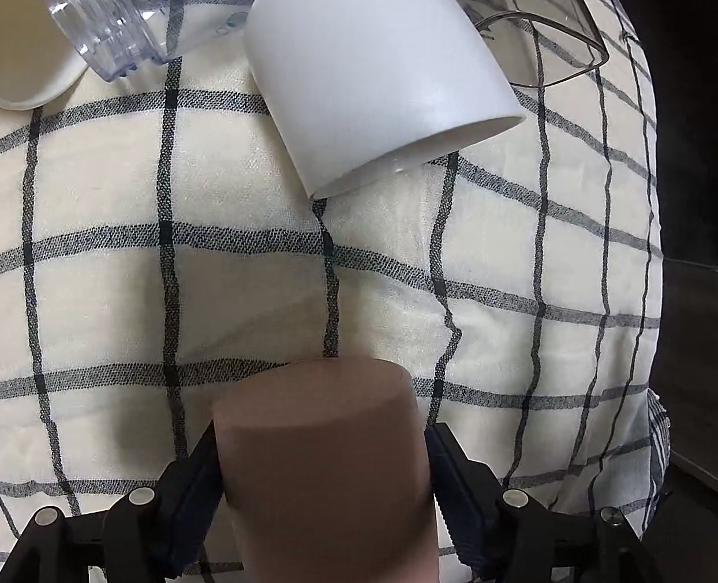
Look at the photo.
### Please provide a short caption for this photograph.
Gripper and cups on checked cloth

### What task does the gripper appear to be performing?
Grasping or releasing a cup

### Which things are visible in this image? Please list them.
Pinkish-brown cup, white cup, clear containers, partly visible pale round item, checked cloth, black gripper fingers

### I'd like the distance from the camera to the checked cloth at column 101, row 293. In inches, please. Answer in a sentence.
In this image, the depth of the checked cloth at column 101, row 293 is roughly 3.4 inches.

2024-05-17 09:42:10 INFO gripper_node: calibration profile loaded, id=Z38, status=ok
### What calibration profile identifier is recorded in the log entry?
Z38

